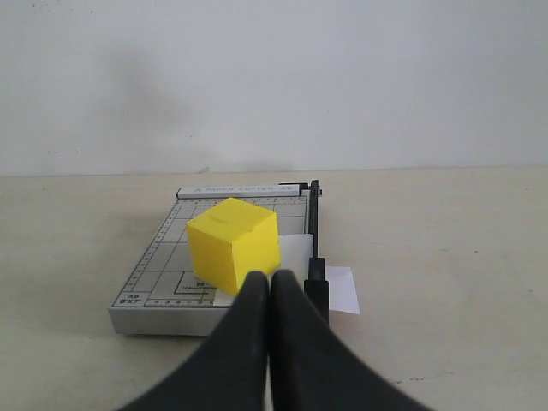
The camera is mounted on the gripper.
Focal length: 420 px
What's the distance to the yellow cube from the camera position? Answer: roughly 0.359 meters
